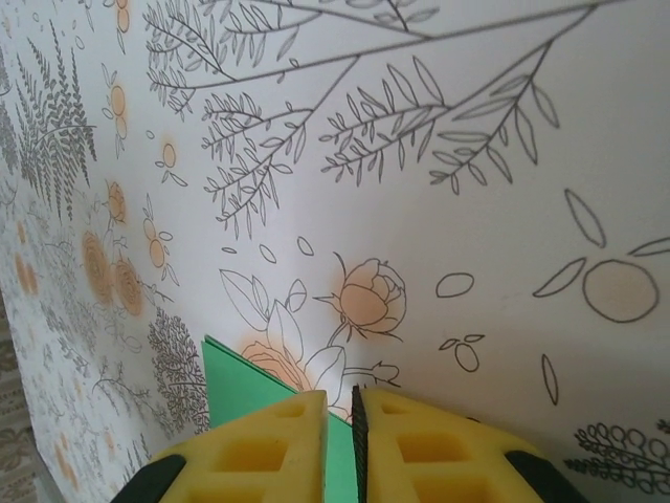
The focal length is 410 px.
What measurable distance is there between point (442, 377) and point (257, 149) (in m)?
0.07

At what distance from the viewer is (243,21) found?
0.10m

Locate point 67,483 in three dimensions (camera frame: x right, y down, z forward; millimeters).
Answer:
(-284, 244, 425)

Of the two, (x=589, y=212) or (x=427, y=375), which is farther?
(x=427, y=375)

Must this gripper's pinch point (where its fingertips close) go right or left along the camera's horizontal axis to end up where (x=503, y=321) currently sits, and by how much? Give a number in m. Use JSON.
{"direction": "right", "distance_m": 0.027}

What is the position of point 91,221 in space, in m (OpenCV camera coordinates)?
(-0.126, -0.015, 0.207)

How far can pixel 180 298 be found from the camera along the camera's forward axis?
0.15 metres

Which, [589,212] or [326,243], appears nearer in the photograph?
[589,212]

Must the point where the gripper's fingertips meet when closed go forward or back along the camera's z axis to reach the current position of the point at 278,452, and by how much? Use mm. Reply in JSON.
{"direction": "back", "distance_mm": 24}

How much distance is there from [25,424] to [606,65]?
79.5cm

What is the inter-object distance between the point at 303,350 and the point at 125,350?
0.474 ft

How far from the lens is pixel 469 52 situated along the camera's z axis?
65 mm

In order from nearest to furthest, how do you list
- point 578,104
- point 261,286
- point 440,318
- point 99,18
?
point 578,104
point 440,318
point 261,286
point 99,18

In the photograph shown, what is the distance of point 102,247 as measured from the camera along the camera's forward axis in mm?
203

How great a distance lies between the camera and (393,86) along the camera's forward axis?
0.08 metres

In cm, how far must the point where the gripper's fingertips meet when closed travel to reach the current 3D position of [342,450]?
2.2

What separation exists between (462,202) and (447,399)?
0.129 feet

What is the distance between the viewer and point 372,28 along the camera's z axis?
0.08 metres

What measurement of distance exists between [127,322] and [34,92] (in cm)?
14.9

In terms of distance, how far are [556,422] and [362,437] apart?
34 mm

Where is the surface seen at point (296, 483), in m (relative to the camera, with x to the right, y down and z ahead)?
(-0.006, 0.032, 0.055)

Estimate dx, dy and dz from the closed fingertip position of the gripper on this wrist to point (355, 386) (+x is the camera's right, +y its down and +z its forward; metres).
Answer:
(0.003, -0.004, 0.003)

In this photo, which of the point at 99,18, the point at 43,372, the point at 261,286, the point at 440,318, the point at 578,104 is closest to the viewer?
the point at 578,104

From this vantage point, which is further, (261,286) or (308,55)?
(261,286)

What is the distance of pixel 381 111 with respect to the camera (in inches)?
3.10

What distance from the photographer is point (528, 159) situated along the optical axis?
0.06 meters

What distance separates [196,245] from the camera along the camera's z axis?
0.14 meters
